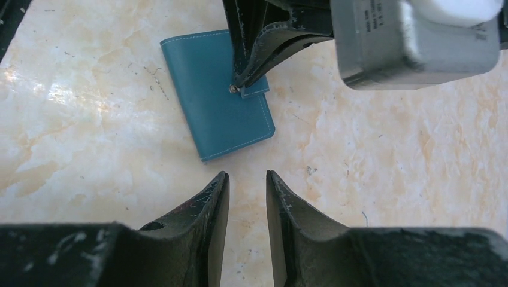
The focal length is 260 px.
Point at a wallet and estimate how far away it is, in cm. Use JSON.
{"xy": [230, 122], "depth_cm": 22.5}
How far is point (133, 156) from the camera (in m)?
0.206
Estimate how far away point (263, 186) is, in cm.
25.3
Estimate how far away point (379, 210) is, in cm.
31.8
